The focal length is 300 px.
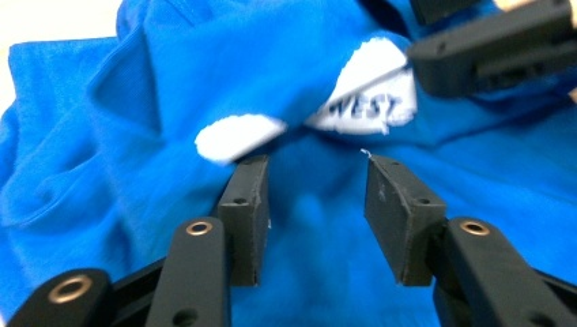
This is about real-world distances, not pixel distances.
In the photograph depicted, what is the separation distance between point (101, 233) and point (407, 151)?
0.12m

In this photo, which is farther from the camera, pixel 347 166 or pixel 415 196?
pixel 347 166

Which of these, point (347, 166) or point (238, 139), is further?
point (347, 166)

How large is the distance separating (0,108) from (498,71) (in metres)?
0.22

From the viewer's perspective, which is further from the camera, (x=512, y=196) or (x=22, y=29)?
(x=22, y=29)

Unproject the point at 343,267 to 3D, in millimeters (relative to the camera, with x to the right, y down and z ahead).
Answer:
(19, 36, 102)

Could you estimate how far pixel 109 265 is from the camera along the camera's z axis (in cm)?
9.3

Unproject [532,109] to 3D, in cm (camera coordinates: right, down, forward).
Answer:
(12.1, -2.7, 14.6)

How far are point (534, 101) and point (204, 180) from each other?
0.16 metres

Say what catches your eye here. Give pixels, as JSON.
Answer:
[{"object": "shirt", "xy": [135, 136]}, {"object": "white label", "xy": [368, 102]}]

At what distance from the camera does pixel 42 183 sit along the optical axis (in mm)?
108

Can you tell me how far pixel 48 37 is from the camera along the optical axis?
0.589 feet

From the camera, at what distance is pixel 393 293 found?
0.322 feet

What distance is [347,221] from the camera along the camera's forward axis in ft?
0.36

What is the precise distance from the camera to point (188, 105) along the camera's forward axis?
12.5cm

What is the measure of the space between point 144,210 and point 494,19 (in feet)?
0.37

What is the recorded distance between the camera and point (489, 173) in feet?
0.39

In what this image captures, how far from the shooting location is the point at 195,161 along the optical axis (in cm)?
9.3
